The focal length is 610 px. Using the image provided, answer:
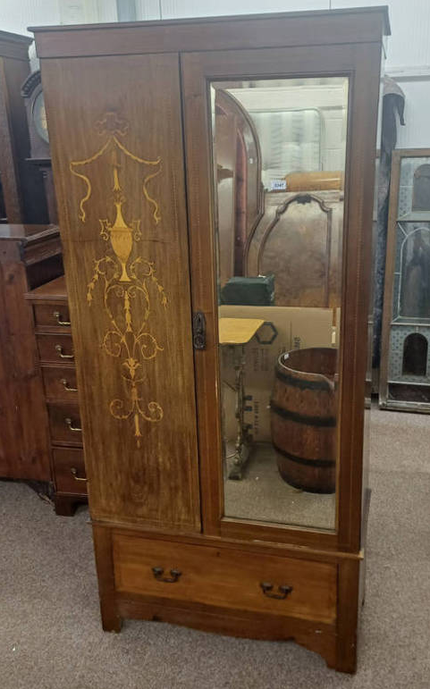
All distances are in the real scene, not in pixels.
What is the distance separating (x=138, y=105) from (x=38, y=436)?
1.64 meters

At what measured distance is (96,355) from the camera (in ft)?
5.56

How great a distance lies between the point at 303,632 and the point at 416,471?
126cm

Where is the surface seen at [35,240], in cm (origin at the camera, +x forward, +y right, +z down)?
(247, -73, -42)

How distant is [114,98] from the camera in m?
1.45

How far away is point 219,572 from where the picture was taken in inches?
71.5

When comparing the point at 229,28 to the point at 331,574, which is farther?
the point at 331,574

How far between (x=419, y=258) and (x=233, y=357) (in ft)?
6.58

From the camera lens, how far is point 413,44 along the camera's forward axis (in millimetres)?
3088

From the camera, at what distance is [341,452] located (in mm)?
1610

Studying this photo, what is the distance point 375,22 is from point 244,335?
78cm

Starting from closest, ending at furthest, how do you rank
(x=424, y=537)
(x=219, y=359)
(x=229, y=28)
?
(x=229, y=28) < (x=219, y=359) < (x=424, y=537)

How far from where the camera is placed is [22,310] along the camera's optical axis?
2.47 metres

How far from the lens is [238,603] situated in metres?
1.83

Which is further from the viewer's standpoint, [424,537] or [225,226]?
[424,537]

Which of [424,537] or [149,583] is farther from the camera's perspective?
[424,537]

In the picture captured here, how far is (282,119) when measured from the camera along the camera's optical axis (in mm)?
1518

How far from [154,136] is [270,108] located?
0.30m

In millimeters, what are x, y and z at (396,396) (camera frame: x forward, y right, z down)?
(3482, 1032, 295)

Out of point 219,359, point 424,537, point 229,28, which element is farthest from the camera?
point 424,537

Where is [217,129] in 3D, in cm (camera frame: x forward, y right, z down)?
(147, 1, -52)

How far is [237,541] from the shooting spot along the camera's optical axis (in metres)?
1.76

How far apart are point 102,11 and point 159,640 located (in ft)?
9.79
